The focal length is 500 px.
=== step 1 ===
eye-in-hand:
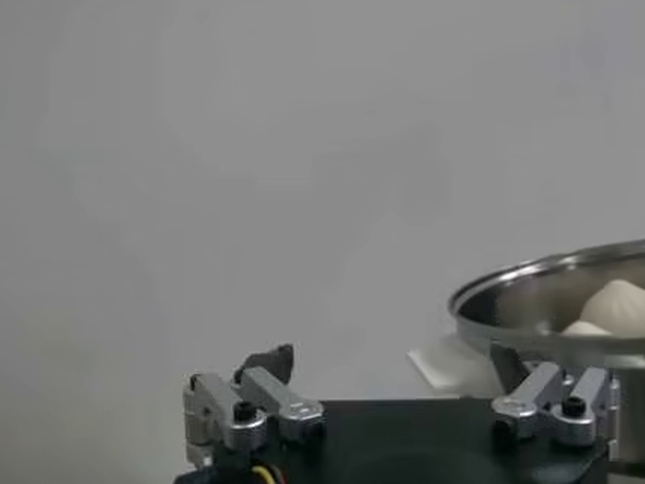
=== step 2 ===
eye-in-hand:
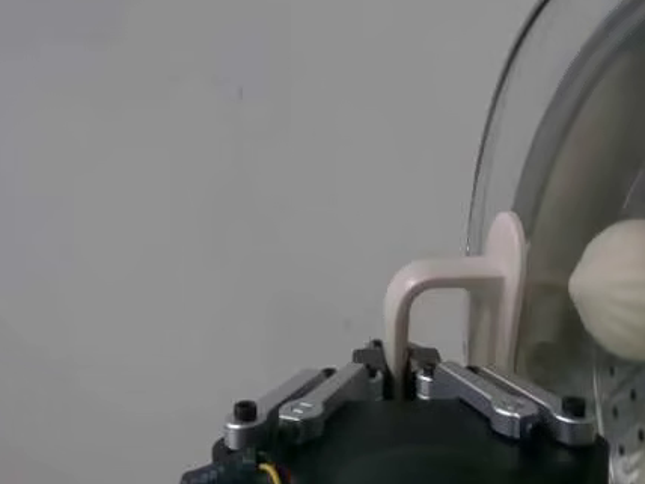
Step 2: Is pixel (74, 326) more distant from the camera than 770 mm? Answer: Nope.
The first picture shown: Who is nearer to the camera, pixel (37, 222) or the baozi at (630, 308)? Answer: The baozi at (630, 308).
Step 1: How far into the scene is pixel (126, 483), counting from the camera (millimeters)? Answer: About 673 mm.
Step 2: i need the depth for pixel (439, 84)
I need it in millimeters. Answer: About 502 mm from the camera.
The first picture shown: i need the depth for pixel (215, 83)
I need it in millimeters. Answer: Looks like 624 mm.
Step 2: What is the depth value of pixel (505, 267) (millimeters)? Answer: Maybe 217 mm.
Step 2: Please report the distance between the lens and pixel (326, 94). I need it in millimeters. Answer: It's 507 mm away.
